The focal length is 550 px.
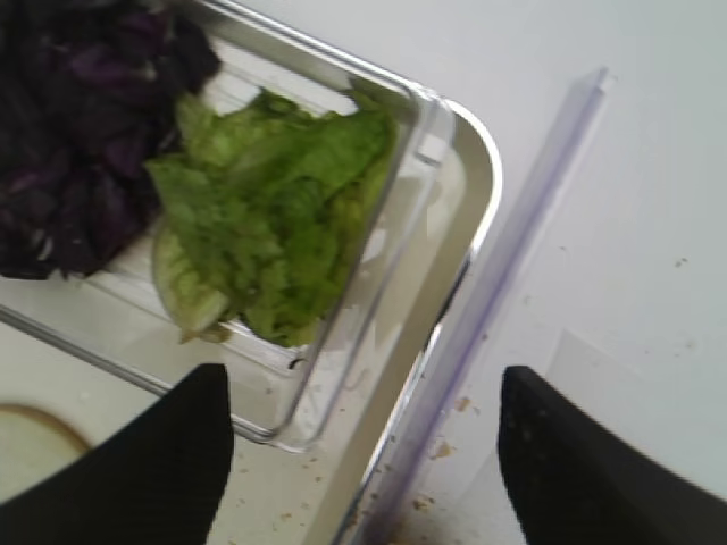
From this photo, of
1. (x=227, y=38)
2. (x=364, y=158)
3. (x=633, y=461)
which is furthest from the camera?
(x=227, y=38)

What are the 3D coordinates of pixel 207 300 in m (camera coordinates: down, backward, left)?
(0.018, -0.226, 0.065)

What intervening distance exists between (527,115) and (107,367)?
21.2 cm

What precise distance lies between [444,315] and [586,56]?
4.64 inches

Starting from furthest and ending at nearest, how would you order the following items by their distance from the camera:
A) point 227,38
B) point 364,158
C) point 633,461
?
1. point 227,38
2. point 364,158
3. point 633,461

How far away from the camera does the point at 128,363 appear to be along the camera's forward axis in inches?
9.84

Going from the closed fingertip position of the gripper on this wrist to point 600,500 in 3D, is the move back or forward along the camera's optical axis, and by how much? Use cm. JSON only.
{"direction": "back", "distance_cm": 4.6}

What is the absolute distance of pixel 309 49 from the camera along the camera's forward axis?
8.84 inches

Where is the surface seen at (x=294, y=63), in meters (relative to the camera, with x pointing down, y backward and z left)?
(-0.078, -0.226, 0.029)

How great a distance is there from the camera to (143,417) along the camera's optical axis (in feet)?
0.306

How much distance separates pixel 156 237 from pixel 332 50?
0.106 meters

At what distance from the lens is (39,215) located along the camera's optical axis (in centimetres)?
21.8

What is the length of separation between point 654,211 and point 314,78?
14.8 cm

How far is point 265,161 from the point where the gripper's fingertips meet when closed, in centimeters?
11.0

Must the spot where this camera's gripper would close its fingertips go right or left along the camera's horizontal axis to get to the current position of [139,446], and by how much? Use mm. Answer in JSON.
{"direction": "left", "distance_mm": 34}

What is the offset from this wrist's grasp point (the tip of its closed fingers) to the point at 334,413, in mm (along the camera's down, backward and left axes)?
(37, -126, 14)

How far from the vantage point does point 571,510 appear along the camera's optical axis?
83 millimetres

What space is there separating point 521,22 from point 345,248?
11.3cm

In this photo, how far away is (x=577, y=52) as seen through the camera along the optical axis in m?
0.220

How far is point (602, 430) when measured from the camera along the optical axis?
9.0 centimetres

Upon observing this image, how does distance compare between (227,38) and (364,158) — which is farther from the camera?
(227,38)

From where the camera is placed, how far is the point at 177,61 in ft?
0.724

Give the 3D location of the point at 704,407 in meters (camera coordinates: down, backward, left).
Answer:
(0.063, -0.234, -0.142)

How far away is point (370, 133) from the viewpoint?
0.205 m

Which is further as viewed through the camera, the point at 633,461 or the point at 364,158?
the point at 364,158

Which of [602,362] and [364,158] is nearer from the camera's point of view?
[364,158]

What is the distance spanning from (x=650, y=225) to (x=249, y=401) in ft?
0.608
